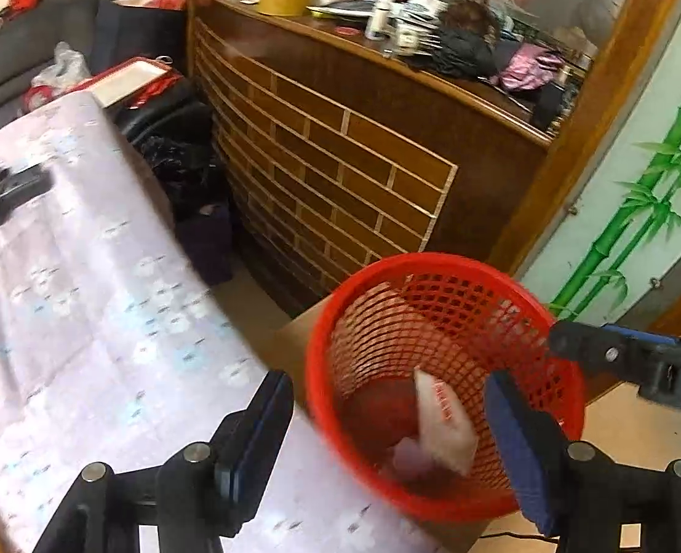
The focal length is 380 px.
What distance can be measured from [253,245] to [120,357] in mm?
889

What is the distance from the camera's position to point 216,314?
0.964 ft

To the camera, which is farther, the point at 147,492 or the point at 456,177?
the point at 456,177

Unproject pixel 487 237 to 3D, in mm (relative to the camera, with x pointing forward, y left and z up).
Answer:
(543, -222, 61)

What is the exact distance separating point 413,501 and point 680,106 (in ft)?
1.831

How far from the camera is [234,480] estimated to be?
0.071 metres

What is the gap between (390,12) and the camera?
1.587ft

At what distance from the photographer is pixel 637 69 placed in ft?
0.852

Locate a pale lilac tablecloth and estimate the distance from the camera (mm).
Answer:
[83, 312], 270 mm

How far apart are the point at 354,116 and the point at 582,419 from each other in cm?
53.4

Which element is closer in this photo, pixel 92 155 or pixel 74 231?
pixel 74 231

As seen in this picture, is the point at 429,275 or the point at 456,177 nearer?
the point at 429,275

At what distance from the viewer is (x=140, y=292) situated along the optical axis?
287 mm

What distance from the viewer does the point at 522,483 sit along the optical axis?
72 mm

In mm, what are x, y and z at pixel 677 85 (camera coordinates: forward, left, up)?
(299, -434, 261)

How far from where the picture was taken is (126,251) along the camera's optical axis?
12.19 inches

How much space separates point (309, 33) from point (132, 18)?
793 mm

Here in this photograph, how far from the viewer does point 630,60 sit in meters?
0.257
